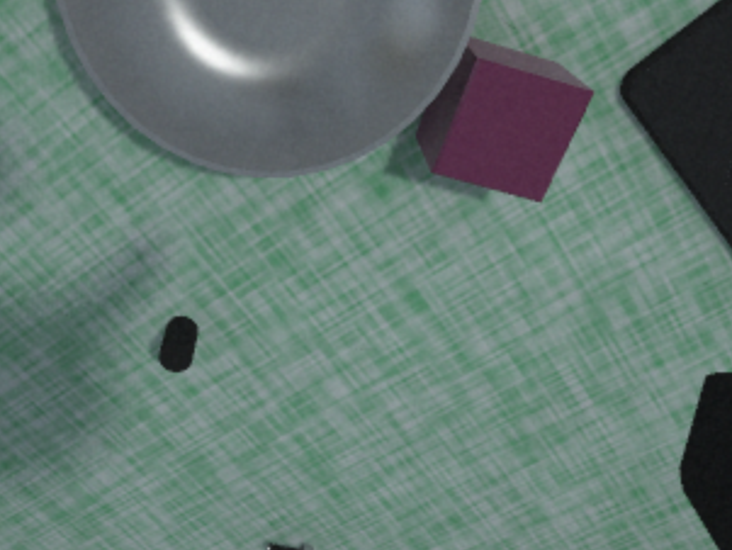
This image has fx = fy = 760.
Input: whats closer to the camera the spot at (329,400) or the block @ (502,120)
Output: the block @ (502,120)
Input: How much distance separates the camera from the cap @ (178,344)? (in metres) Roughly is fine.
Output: about 0.39 m
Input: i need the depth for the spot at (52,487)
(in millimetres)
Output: about 465 mm
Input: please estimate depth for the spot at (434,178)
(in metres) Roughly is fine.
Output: about 0.39 m
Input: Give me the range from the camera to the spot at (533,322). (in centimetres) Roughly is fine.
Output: about 43 cm
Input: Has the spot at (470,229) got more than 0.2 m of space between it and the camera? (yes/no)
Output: yes
